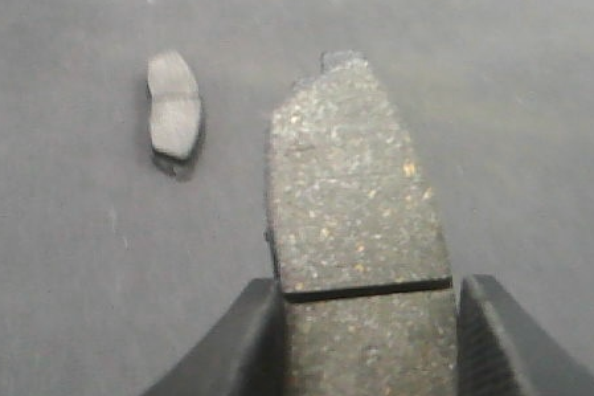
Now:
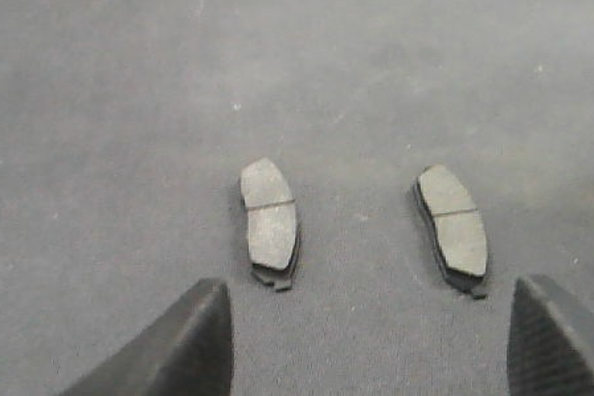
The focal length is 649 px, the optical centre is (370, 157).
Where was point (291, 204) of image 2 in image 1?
[197, 99]
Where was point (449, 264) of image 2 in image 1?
hidden
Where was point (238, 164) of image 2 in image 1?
[147, 55]
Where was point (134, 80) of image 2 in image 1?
out of view
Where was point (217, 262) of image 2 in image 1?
[120, 147]
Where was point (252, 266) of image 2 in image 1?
[154, 154]
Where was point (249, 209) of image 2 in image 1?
[154, 100]
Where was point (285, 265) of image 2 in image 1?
[186, 155]
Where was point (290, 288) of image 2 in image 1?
[189, 176]
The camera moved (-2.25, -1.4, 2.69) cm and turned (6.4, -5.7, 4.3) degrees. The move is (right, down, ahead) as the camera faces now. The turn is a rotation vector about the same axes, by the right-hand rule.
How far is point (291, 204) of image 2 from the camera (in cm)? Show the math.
Same point in image 1: (197, 99)
Lens distortion: small
With the camera's turn undone = (197, 99) rotated by (-6.4, 5.7, -4.3) degrees = (264, 183)
Disparity in x = 264 - 291 = -27 px
Pixels from centre = 264 - 370 = -106 px
Depth = (focal length * move right - pixels from centre * move ahead) / disparity = (649 * (-2.25) - (-106) * 2.69) / (-27) = (-1460.25 - (-285.14)) / (-27) = -1175.11 / (-27) = 43.5 cm
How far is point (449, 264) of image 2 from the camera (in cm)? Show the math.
Same point in image 1: hidden, so can't triangulate
Depth by eye ≈ 41.1 cm
